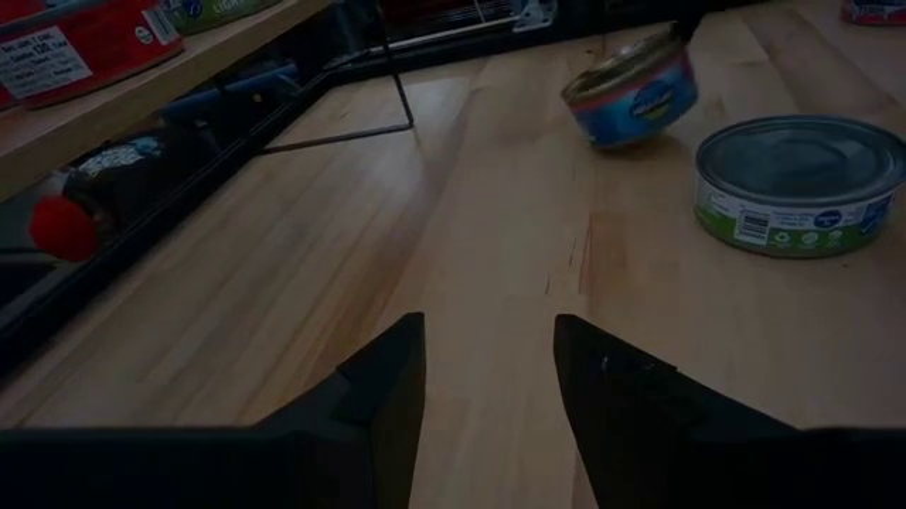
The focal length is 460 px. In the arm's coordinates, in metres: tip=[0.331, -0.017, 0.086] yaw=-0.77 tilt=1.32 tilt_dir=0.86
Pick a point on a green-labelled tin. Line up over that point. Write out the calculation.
Green-labelled tin: at (800, 174)
Where the gripper would land: below the image
Gap right in the image: about 0.144 m
Gap up in the image: about 0.117 m
Image right, in the arm's axes = (cos(yaw), sin(yaw)) = (cos(-0.77), sin(-0.77)) = (0.718, -0.696)
Image up, in the arm's axes = (-sin(yaw), cos(yaw)) = (0.696, 0.718)
Move = gap right * image right + gap up * image up = 0.144 * (0.718, -0.696) + 0.117 * (0.696, 0.718) = (0.185, -0.016) m
New position = tip + move = (0.331, -0.017) + (0.185, -0.016) = (0.516, -0.033) m
Distance to move = sqrt(0.185^2 + (-0.016)^2) = 0.186 m
Already lined up (within 0.02 m)? 0.186 >= 0.02, so no
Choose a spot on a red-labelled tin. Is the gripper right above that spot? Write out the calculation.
Red-labelled tin: at (87, 43)
Where the gripper would land: below the image
Gap right in the image: about -0.163 m
Gap up in the image: about 0.144 m
Image right, in the arm's axes = (cos(yaw), sin(yaw)) = (cos(-0.77), sin(-0.77)) = (0.718, -0.696)
Image up, in the arm's axes = (-sin(yaw), cos(yaw)) = (0.696, 0.718)
Move = gap right * image right + gap up * image up = -0.163 * (0.718, -0.696) + 0.144 * (0.696, 0.718) = (-0.017, 0.217) m
New position = tip + move = (0.331, -0.017) + (-0.017, 0.217) = (0.314, 0.200) m
Distance to move = sqrt((-0.017)^2 + 0.217^2) = 0.218 m
Lined up (within 0.02 m)? 0.218 >= 0.02, so no
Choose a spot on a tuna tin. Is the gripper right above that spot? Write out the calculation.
Tuna tin: at (627, 98)
Where the gripper would land: below the image
Gap right in the image: about 0.097 m
Gap up in the image: about 0.222 m
Image right, in the arm's axes = (cos(yaw), sin(yaw)) = (cos(-0.77), sin(-0.77)) = (0.718, -0.696)
Image up, in the arm's axes = (-sin(yaw), cos(yaw)) = (0.696, 0.718)
Move = gap right * image right + gap up * image up = 0.097 * (0.718, -0.696) + 0.222 * (0.696, 0.718) = (0.224, 0.092) m
New position = tip + move = (0.331, -0.017) + (0.224, 0.092) = (0.555, 0.075) m
Distance to move = sqrt(0.224^2 + 0.092^2) = 0.242 m
Lined up (within 0.02 m)? 0.242 >= 0.02, so no
